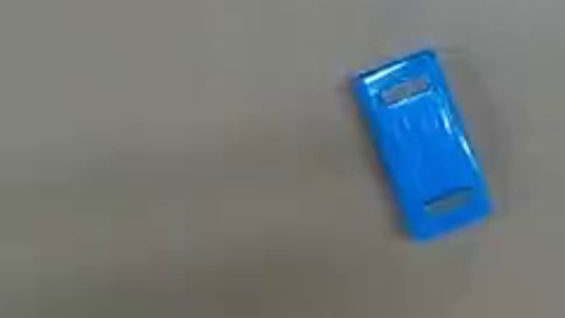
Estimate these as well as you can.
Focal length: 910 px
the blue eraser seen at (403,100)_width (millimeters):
53
